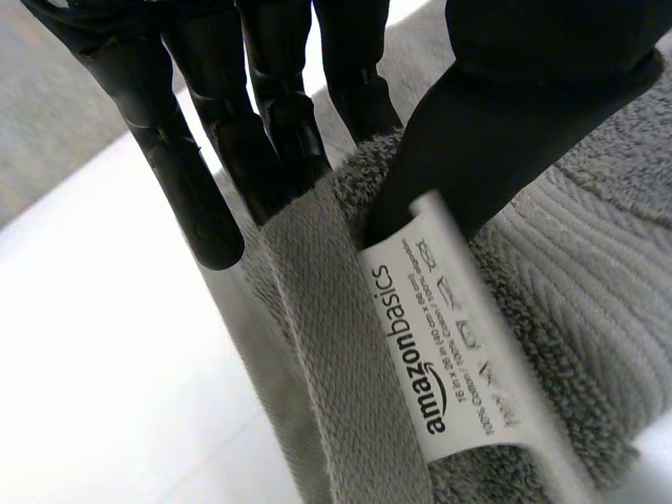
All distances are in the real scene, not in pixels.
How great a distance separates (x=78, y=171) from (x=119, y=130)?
0.265 feet

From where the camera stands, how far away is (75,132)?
1.801 ft

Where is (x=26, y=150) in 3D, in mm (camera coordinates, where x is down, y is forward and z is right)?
(-136, 531, -403)

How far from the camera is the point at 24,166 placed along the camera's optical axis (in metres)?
0.537

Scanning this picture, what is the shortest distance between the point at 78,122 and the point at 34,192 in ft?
0.373

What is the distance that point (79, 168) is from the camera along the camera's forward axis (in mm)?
568

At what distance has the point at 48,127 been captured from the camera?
532 millimetres

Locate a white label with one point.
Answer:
(452,357)

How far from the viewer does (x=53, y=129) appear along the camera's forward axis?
0.535m

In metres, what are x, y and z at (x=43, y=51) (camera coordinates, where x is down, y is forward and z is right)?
(-0.248, 0.497, -0.357)

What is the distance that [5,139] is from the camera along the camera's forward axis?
51.5cm

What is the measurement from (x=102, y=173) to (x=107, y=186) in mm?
37

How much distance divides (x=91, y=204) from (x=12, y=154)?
6.22 inches

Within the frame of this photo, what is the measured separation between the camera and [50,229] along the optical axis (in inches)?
18.56

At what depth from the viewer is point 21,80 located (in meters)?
0.498
